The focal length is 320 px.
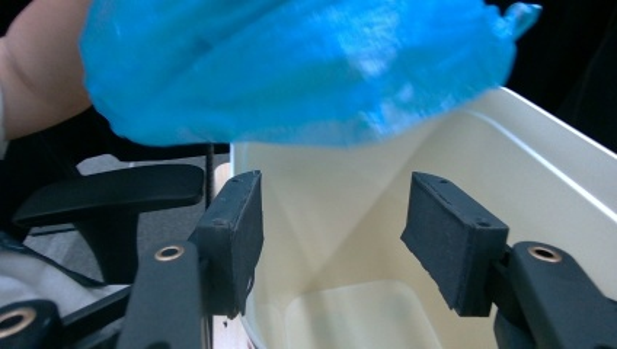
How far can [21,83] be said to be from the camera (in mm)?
304

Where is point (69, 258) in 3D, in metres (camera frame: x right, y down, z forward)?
(-0.901, 0.318, 1.183)

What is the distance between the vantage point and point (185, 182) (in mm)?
483

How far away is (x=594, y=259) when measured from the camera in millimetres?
144

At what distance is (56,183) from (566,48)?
69.83 inches

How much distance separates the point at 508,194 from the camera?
0.630 ft

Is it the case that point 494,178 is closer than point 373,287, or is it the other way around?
point 494,178

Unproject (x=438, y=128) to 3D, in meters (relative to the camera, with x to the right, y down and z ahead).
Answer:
(0.095, -0.033, 0.230)

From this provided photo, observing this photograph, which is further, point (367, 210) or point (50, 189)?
point (50, 189)

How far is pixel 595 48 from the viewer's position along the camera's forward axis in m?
1.273

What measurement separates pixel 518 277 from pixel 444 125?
0.183m

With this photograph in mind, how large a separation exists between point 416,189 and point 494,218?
0.086ft

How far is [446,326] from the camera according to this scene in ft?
0.963

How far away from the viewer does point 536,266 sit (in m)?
0.062

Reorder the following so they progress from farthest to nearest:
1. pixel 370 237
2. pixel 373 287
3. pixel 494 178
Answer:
pixel 373 287 > pixel 370 237 > pixel 494 178

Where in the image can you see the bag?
(291,66)

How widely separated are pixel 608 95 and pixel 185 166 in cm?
168.6

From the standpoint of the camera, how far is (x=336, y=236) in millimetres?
290
